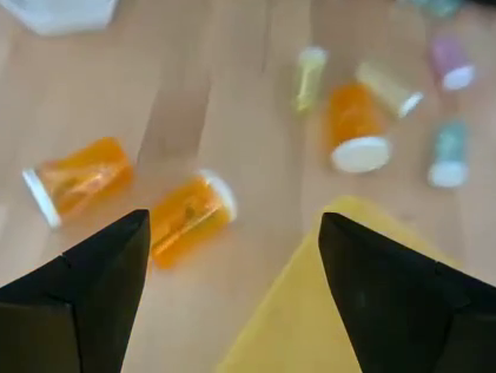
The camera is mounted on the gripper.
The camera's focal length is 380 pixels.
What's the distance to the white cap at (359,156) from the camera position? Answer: Approximately 313mm
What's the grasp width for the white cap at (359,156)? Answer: Approximately 46mm
